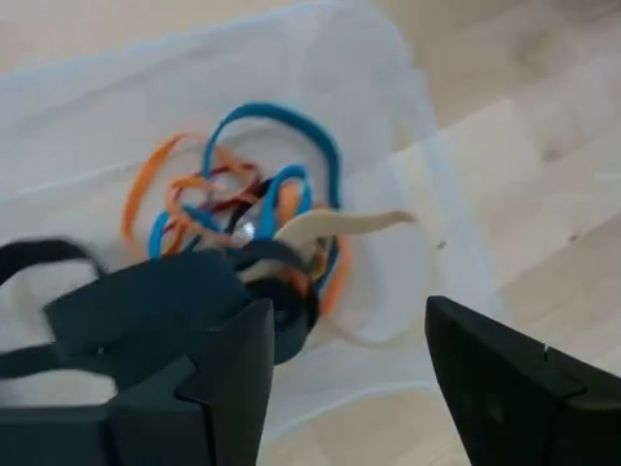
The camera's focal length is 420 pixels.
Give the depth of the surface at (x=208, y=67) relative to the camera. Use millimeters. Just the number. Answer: 220
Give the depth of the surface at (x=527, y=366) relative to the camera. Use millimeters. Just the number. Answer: 67
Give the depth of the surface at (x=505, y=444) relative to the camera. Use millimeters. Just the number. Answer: 72
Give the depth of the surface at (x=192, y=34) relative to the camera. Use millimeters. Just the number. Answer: 220
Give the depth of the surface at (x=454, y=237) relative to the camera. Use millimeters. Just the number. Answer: 238
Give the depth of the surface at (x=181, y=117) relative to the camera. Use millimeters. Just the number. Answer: 215
